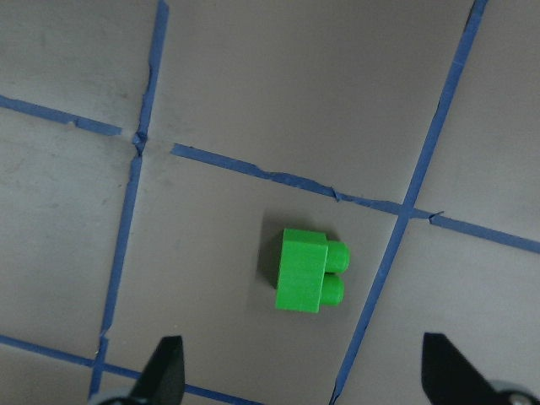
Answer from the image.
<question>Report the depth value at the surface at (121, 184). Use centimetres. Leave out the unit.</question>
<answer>34.6</answer>
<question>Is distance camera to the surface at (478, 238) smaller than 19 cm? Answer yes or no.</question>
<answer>no</answer>
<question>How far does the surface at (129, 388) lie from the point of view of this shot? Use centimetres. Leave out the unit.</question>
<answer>40.7</answer>
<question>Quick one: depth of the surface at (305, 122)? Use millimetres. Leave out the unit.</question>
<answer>322</answer>
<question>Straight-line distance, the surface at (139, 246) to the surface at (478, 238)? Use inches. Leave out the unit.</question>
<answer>11.9</answer>
